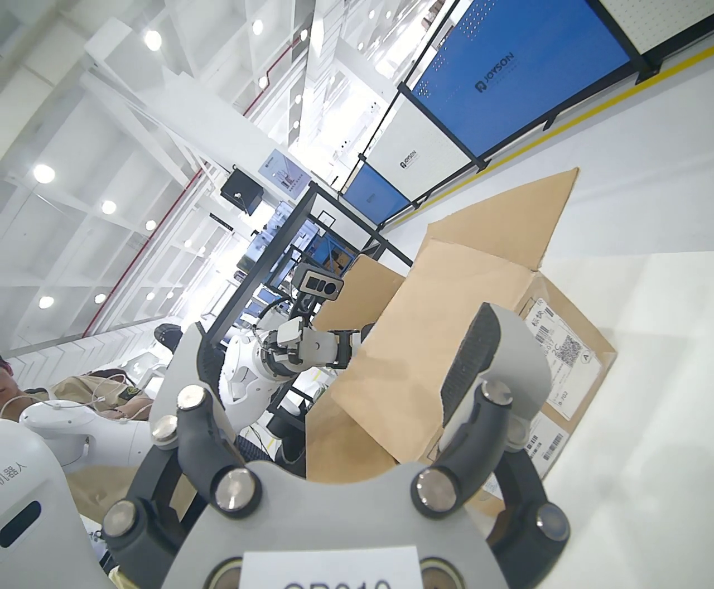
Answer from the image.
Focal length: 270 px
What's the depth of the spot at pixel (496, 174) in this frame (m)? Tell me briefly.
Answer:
The spot at pixel (496, 174) has a depth from the camera of 2.45 m.
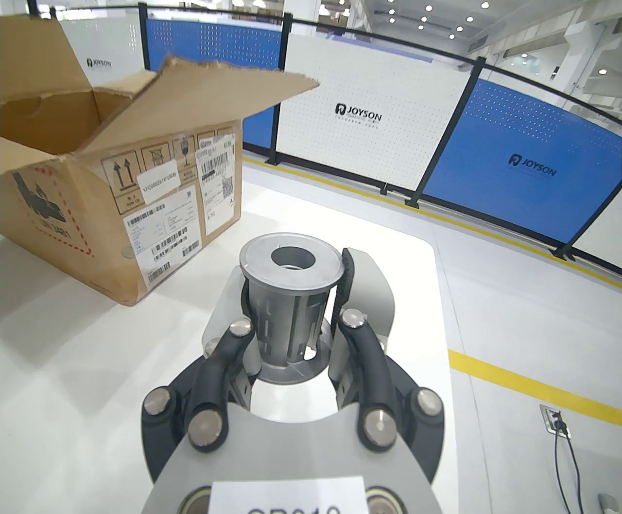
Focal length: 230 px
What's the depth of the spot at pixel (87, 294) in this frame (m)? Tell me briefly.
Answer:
The spot at pixel (87, 294) has a depth from the camera of 0.25 m.
